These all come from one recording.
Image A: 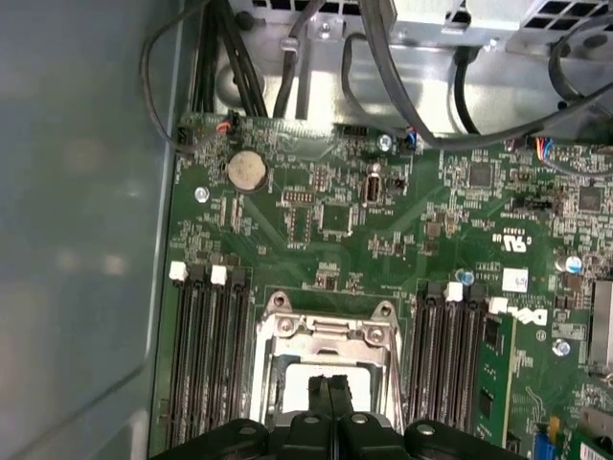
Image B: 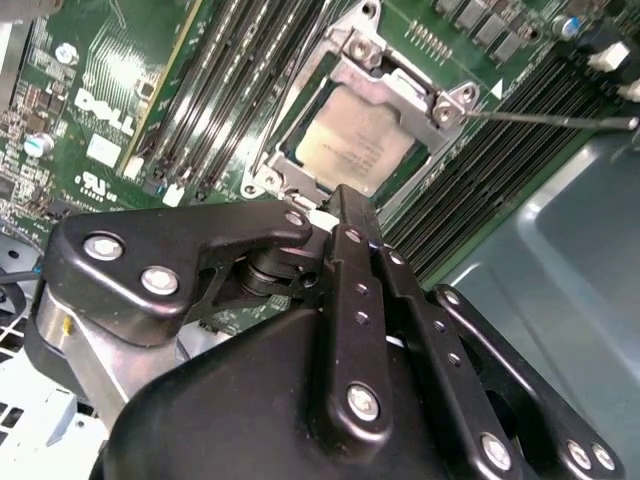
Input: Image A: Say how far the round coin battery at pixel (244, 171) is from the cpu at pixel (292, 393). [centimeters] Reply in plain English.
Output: About 11.5 cm apart.
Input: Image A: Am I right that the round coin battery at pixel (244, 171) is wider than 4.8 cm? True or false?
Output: false
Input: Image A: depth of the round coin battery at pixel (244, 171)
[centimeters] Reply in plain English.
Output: Looks like 19.7 cm.
